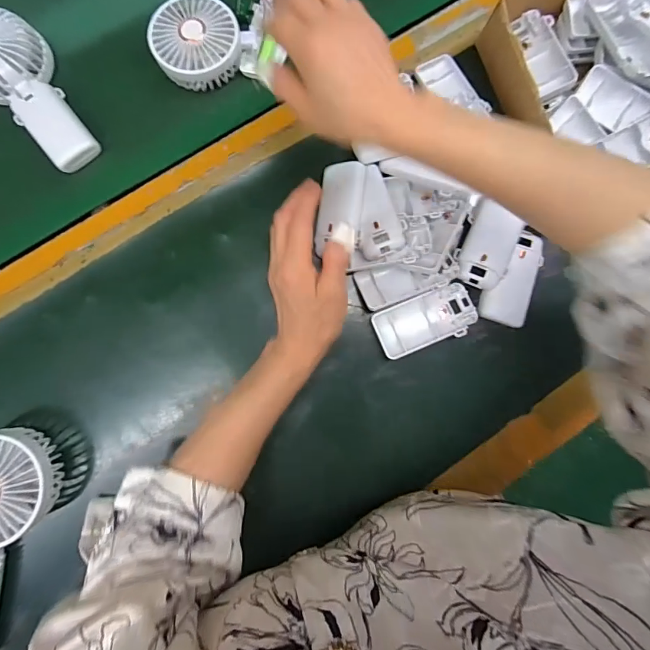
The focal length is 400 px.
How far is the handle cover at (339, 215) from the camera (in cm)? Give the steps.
Edges: (331, 165), (319, 257)
True size ≈ 8.9 cm
Apparent size = √((331 − 319)² + (257 − 165)²) = 93 px
Distance from the camera = focal length × true size ÷ apparent size = 400 × 8.9 ÷ 93 = 38.3 cm
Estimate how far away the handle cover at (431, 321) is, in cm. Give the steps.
Edges: (377, 338), (473, 303)
True size ≈ 9.8 cm
Apparent size = √((473 − 377)² + (338 − 303)²) = 102 px
Distance from the camera = focal length × true size ÷ apparent size = 400 × 9.8 ÷ 102 = 38.4 cm
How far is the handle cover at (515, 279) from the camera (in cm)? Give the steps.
Edges: (527, 232), (499, 324)
True size ≈ 9.3 cm
Apparent size = √((527 − 499)² + (324 − 232)²) = 96 px
Distance from the camera = focal length × true size ÷ apparent size = 400 × 9.3 ÷ 96 = 38.8 cm
